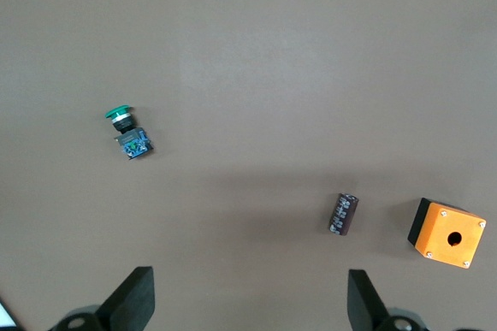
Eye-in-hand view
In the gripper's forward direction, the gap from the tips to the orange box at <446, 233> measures 0.305 metres.
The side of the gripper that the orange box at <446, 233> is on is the right.
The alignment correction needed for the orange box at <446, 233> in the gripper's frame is 0.262 metres right and 0.087 metres down.
